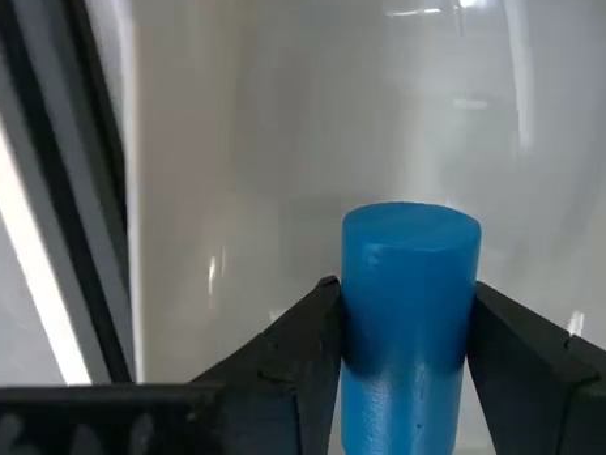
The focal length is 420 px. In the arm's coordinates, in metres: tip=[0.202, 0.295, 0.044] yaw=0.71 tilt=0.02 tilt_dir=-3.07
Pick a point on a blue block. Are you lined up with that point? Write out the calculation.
Blue block: at (409, 279)
Going straight down, the gripper lands at: (404, 297)
Offset right in the picture ≈ -0.001 m
Offset up in the picture ≈ 0.016 m
Picture right, in the arm's axes = (cos(yaw), sin(yaw)) = (cos(0.71), sin(0.71)) = (0.758, 0.652)
Picture up, in the arm's axes = (-sin(yaw), cos(yaw)) = (-0.652, 0.758)
Move = offset right × picture right + offset up × picture up = -0.001 × (0.758, 0.652) + 0.016 × (-0.652, 0.758) = (-0.011, 0.011) m
New position = tip + move = (0.202, 0.295) + (-0.011, 0.011) = (0.191, 0.306) m
Distance to move = √((-0.011)² + 0.011²) = 0.016 m
Lined up (within 0.02 m)? 0.016 < 0.02, so yes
